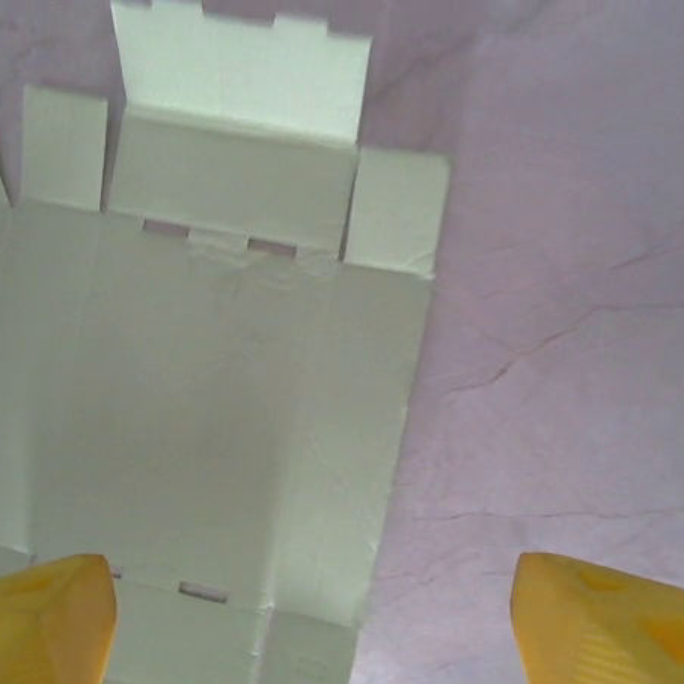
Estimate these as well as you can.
### what's the side-to-side gap from the fingers to the paper box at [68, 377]
Left: 0.101 meters.

